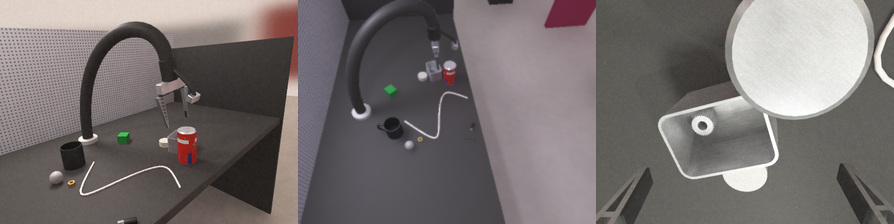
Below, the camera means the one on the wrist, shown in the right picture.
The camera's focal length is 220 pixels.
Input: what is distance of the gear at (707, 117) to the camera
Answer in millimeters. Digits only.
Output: 224
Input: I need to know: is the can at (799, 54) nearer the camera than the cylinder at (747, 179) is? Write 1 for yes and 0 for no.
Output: 1
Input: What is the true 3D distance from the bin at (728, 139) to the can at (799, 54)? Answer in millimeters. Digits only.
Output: 176
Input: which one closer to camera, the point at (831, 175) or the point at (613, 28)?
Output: point at (613, 28)
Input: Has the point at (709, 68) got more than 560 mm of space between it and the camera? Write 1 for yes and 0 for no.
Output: 0
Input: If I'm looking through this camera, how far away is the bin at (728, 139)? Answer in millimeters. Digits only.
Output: 257
